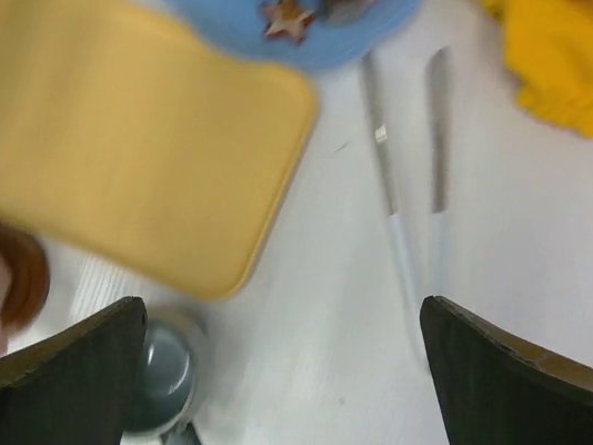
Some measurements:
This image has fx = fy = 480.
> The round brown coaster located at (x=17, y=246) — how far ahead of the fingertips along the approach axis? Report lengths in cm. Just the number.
17.3
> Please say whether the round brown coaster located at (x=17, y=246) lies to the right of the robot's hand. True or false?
False.
